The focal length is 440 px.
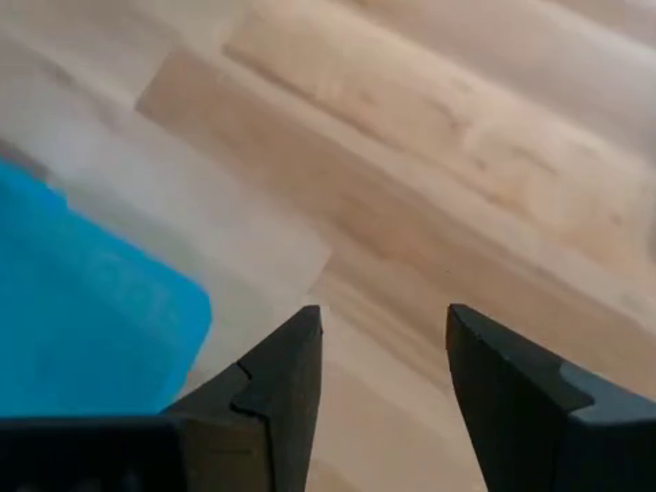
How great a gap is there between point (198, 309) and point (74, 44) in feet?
0.476

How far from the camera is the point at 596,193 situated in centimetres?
17.3

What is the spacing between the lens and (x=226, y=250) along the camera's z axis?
0.193m

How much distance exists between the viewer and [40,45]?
0.732 ft

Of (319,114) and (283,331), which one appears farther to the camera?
(319,114)

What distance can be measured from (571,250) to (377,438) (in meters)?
0.107

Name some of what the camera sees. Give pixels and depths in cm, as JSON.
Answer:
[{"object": "blue lid", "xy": [28, 308], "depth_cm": 20.3}]

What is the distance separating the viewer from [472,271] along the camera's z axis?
176 millimetres

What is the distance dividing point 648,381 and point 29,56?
31.0 cm

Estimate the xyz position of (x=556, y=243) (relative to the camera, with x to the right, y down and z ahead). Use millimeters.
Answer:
(91, -1, 173)

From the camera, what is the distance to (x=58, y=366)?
7.76 inches

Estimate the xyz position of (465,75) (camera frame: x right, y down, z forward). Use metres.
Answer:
(0.059, -0.073, 0.188)

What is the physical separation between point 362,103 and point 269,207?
0.061 meters

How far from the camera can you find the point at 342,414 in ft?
0.578

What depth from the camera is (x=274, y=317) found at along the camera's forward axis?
0.186m

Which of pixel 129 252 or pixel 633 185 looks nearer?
pixel 633 185

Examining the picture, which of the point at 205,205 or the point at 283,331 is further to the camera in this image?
the point at 205,205

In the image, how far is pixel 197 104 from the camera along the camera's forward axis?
20.5cm
